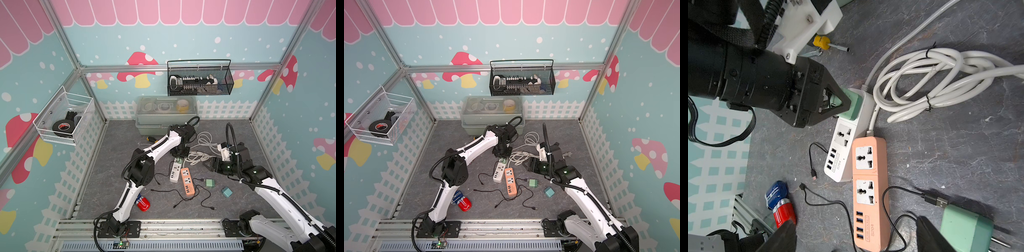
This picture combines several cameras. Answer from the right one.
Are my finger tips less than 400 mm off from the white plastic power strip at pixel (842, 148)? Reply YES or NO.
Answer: YES
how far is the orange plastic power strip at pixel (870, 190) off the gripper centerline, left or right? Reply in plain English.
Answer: The arm's lateral step to align the jaws with the orange plastic power strip at pixel (870, 190) is 24 mm right.
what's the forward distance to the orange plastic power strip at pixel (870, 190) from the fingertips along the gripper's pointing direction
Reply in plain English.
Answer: Counting only the direction the gripper points, the orange plastic power strip at pixel (870, 190) is ahead of the jaw tips by 138 mm.
